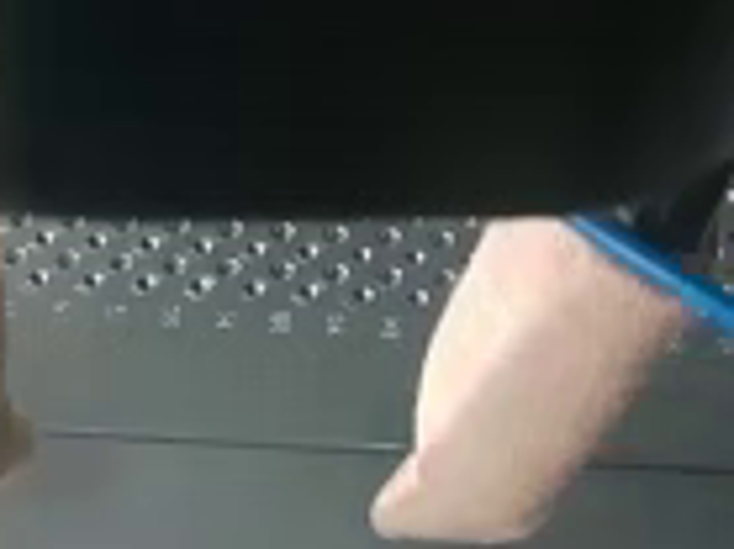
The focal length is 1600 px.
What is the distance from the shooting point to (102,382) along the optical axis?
550 mm

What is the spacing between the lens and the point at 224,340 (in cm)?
57.0

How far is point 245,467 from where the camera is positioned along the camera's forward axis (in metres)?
0.535

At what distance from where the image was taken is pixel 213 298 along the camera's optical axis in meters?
0.583

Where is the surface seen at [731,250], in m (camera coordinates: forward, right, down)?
(0.629, 0.134, -0.008)

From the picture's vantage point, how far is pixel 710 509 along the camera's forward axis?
21.51 inches

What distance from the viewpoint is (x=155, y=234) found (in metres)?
0.601

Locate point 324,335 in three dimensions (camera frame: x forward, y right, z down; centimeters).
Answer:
(57.7, -1.5, 2.2)

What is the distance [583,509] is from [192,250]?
0.559ft

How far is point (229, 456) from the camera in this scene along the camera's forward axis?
536 millimetres

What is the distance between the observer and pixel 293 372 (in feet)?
1.851

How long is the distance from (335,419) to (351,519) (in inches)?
1.60

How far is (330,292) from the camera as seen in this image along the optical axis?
23.31 inches

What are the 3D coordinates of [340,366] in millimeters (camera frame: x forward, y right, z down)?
(568, -9, 33)

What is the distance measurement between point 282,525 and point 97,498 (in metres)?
0.061
